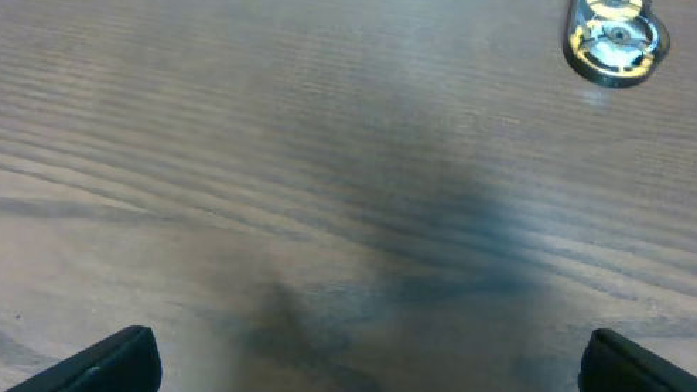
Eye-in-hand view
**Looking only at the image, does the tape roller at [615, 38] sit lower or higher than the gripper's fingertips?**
Higher.

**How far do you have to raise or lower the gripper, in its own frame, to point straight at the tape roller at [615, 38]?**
1.6 inches up.

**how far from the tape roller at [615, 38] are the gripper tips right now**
8.2 inches.

